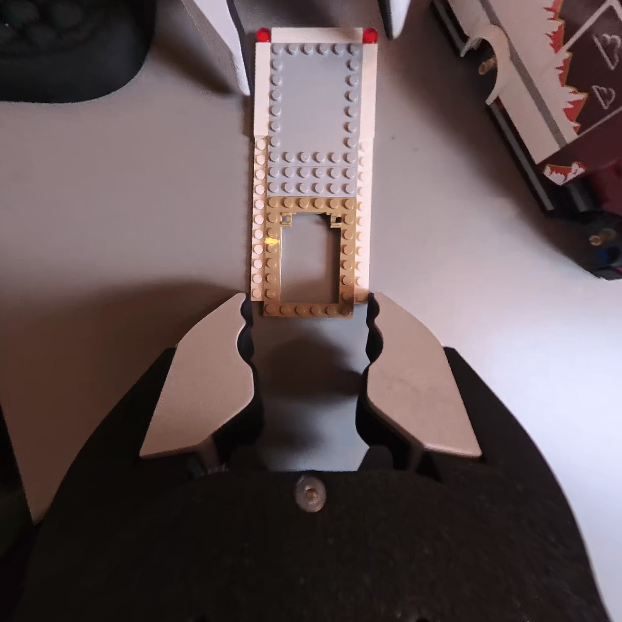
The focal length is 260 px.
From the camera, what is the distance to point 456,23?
13.5 cm

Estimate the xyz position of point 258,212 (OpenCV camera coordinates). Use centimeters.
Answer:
(-2.9, -5.5, 14.4)

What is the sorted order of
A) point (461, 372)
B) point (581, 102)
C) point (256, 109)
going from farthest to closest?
point (256, 109), point (581, 102), point (461, 372)

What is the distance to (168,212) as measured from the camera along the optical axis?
14.8 centimetres

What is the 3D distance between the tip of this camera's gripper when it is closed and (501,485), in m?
0.108

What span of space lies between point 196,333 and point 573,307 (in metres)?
0.192

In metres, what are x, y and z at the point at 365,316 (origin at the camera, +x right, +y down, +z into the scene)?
(0.030, 0.003, 0.146)

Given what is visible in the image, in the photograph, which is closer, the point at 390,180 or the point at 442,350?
the point at 442,350

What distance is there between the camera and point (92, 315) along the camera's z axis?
15.0 cm

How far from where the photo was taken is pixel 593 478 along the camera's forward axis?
0.144 metres

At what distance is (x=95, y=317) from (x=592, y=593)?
0.670 ft

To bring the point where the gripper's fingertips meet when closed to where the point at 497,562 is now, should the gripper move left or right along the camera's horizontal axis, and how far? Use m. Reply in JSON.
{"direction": "right", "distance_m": 0.030}

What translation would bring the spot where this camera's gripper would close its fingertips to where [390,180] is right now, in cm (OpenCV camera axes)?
(4.5, -6.4, 0.0)

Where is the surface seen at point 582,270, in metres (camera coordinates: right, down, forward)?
(0.148, -0.022, 0.142)

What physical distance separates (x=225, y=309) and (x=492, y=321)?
0.462ft

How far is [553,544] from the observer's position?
0.046 metres

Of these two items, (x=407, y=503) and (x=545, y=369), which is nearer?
(x=407, y=503)

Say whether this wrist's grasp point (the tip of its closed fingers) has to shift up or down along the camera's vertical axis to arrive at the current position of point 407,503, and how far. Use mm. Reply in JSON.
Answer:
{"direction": "down", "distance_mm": 44}

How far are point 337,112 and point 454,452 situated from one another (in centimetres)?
16.1

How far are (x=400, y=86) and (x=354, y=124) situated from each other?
36 mm

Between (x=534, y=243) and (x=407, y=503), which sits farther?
(x=534, y=243)

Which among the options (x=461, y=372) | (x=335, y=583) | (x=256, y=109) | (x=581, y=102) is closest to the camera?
(x=335, y=583)

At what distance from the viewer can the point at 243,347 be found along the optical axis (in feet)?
0.317

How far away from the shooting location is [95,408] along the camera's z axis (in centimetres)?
15.0

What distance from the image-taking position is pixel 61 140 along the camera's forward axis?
0.148 metres

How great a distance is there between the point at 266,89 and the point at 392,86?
0.226ft

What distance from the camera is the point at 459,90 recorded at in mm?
142
